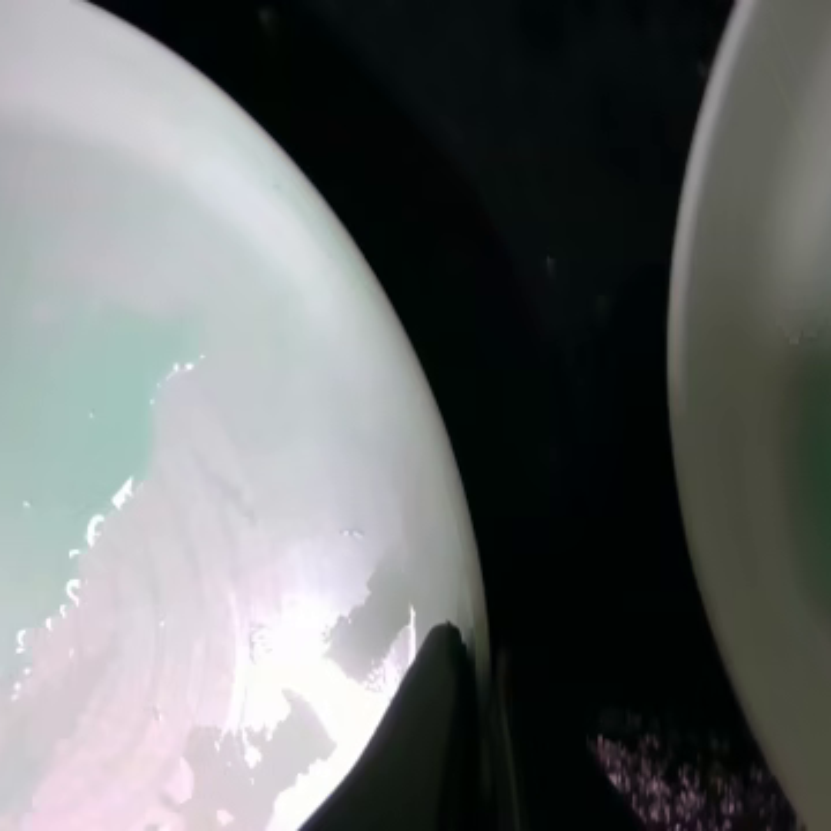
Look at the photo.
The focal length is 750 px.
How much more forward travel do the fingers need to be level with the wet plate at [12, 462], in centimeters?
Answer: Estimated 3.5 centimeters.
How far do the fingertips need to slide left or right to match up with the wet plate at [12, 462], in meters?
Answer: Around 0.074 meters left.
